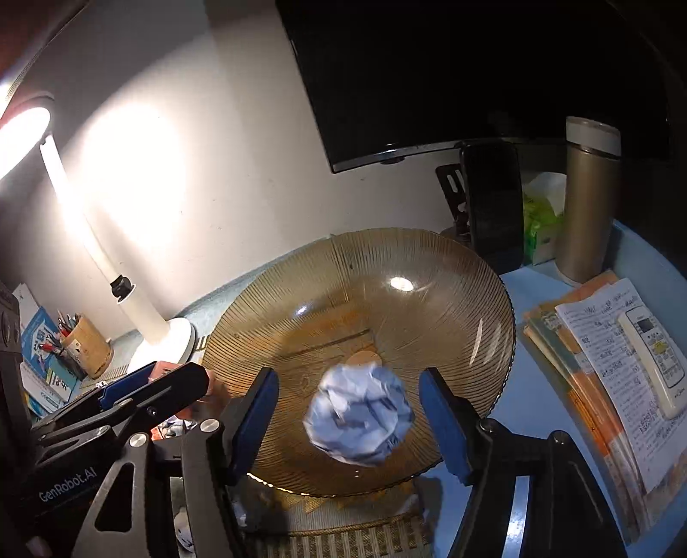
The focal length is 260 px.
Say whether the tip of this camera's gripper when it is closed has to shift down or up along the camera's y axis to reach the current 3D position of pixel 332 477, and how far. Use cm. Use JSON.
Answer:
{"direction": "down", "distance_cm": 7.2}

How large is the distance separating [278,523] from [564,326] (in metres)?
0.30

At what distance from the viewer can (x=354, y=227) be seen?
1.250 feet

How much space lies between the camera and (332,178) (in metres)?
0.33

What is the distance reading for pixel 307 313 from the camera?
12.61 inches

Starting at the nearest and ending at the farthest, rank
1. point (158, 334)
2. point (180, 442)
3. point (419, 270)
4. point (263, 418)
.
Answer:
1. point (180, 442)
2. point (263, 418)
3. point (419, 270)
4. point (158, 334)

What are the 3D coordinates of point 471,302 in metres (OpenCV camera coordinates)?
(0.108, -0.002, 0.213)

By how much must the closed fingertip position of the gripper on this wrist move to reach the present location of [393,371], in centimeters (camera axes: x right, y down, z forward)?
(4.3, 2.5, 10.9)

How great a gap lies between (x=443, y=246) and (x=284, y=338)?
0.20 meters

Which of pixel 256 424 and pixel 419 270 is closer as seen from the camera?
pixel 256 424

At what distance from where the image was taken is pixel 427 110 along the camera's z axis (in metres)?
0.19

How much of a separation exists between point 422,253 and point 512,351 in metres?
0.16

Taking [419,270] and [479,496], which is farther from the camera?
[419,270]

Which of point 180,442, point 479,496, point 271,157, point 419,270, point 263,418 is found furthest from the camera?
point 271,157

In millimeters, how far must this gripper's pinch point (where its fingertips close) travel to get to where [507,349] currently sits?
101

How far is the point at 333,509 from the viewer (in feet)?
0.52

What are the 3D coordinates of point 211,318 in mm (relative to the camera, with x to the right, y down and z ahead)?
(-219, 22, 390)

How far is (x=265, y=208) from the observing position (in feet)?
1.12

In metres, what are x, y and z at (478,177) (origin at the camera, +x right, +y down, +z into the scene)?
(0.139, -0.134, 0.231)

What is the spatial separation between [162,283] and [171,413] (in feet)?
1.26

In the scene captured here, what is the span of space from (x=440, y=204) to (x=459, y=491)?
374 millimetres

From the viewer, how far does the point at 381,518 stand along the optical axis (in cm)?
14.4

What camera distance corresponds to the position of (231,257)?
37.8cm

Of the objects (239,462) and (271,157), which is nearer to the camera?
(239,462)

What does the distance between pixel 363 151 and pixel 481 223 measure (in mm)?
151

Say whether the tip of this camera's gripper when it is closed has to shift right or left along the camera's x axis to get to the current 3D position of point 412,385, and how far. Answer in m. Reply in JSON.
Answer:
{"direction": "right", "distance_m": 0.057}

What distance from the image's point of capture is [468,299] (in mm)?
217
